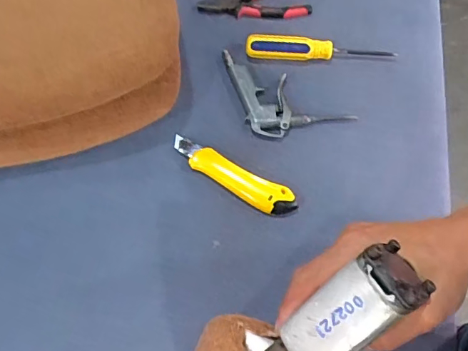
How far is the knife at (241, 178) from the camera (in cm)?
56.0
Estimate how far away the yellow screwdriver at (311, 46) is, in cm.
61.3
